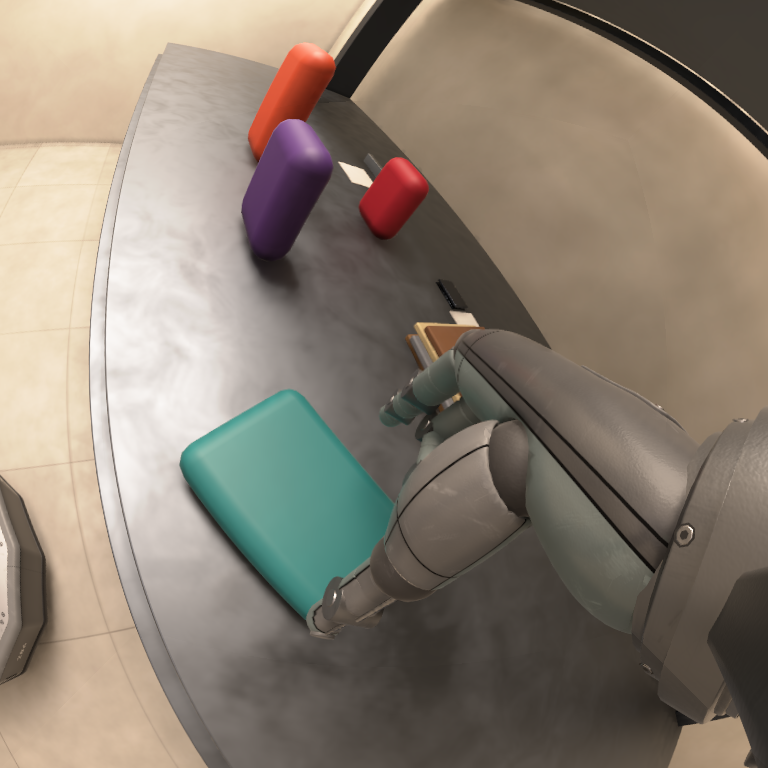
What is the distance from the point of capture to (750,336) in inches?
17.97

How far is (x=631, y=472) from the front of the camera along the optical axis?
0.054 m

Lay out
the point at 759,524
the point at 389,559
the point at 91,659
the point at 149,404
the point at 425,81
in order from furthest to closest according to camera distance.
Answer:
the point at 425,81 > the point at 91,659 > the point at 149,404 > the point at 389,559 > the point at 759,524

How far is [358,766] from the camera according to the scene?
6.26 inches

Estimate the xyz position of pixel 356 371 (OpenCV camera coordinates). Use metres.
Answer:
(-0.029, -0.013, 0.377)

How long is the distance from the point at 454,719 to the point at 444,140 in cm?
134.4

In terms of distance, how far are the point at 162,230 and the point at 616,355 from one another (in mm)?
870

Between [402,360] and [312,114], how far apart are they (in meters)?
0.854

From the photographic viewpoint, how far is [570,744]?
23.7 cm

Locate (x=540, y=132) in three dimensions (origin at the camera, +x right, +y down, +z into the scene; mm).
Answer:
(423, -680, 746)

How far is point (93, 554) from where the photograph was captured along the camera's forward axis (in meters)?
0.616

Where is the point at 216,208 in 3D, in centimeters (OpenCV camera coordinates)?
(-21.4, -22.5, 39.0)

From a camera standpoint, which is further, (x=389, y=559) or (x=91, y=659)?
(x=91, y=659)

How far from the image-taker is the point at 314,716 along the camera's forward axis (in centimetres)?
17.4

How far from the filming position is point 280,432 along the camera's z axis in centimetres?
25.2

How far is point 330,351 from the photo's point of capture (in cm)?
37.2

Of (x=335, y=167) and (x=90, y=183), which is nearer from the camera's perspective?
(x=335, y=167)

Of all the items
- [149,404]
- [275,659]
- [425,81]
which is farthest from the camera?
[425,81]

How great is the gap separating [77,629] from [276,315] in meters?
0.907

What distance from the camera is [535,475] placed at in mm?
73

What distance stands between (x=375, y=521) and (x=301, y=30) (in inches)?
90.05

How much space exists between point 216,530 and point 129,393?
0.123 meters

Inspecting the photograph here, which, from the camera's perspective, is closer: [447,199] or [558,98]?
[558,98]
